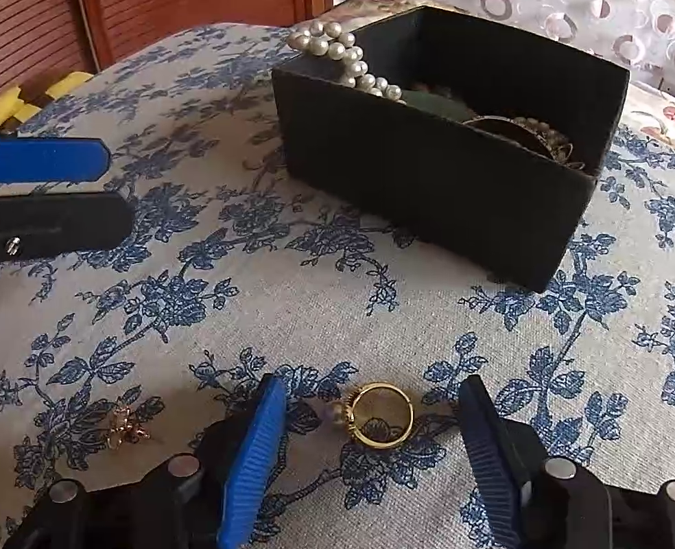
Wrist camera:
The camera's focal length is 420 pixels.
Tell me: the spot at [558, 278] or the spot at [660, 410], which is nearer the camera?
Closer: the spot at [660, 410]
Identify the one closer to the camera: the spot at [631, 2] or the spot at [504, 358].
The spot at [504, 358] is closer to the camera.
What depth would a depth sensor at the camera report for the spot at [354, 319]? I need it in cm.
Somewhere near 14.6 centimetres.
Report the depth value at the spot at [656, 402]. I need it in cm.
The spot at [656, 402] sits about 11.4 centimetres away.
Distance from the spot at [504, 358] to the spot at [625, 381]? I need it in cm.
Best guess: 4.8 centimetres.
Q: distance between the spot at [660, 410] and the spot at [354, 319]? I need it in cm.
About 11.7 centimetres apart.
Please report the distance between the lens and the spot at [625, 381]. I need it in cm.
The spot at [625, 381] sits about 12.1 centimetres away.
